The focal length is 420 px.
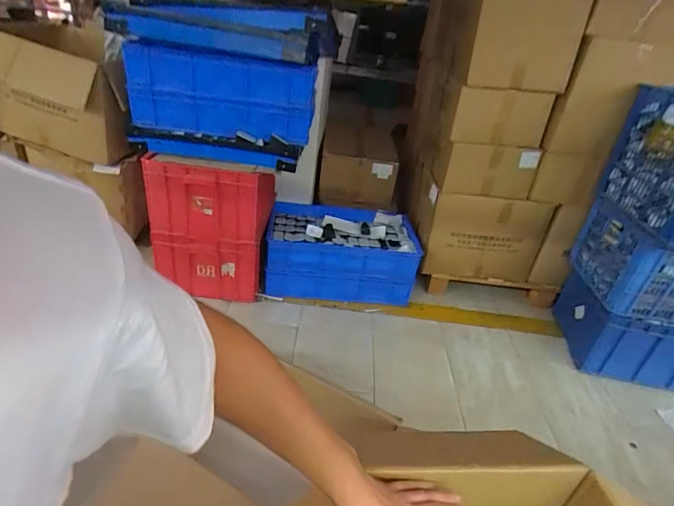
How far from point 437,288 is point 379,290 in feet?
1.020

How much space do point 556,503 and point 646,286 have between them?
993 millimetres

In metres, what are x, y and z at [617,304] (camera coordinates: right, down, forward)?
(0.924, 0.171, 1.392)

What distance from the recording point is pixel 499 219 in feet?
5.269

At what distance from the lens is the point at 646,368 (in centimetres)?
147.3

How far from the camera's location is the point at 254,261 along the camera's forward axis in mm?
1665

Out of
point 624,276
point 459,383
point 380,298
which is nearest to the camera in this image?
point 624,276

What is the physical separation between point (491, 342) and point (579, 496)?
109.7cm

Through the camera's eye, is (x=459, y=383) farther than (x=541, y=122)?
Yes

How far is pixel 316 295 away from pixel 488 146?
878 mm

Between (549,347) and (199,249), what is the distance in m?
1.418

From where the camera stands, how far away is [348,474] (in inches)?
17.38

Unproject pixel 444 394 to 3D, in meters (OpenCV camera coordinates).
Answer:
(0.400, 0.528, 1.579)

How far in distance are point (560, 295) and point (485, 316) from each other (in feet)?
1.046

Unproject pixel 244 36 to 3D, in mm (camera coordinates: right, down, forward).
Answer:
(-265, -617, 1206)

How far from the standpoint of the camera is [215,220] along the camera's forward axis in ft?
5.078

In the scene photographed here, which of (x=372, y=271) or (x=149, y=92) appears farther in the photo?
(x=372, y=271)

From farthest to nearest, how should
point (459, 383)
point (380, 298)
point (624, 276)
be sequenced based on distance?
1. point (380, 298)
2. point (459, 383)
3. point (624, 276)

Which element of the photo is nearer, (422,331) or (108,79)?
(108,79)

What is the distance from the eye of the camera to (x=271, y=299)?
1780mm

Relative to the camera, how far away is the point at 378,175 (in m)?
2.047

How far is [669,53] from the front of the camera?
1.178m

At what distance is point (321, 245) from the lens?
173.4cm
